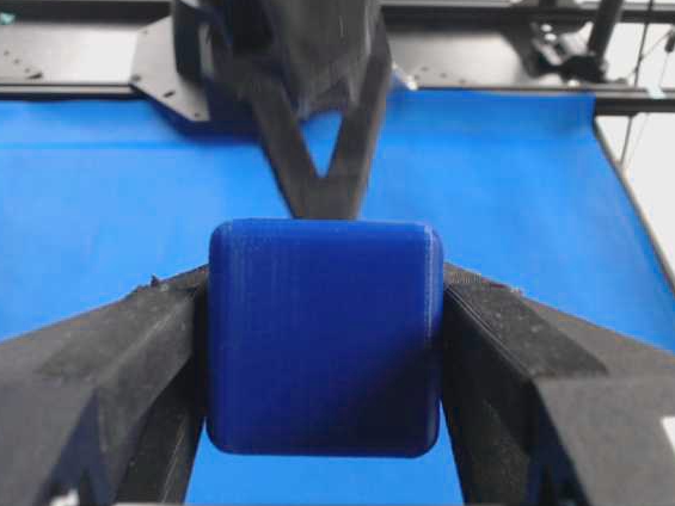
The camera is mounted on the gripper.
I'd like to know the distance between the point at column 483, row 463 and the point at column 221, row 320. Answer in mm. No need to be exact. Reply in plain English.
The distance from the point at column 483, row 463 to the point at column 221, row 320 is 53 mm.
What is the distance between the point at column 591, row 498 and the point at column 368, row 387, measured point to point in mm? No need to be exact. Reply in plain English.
The 3D distance between the point at column 591, row 498 and the point at column 368, row 387 comes to 68 mm.
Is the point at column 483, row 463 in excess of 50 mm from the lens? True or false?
true
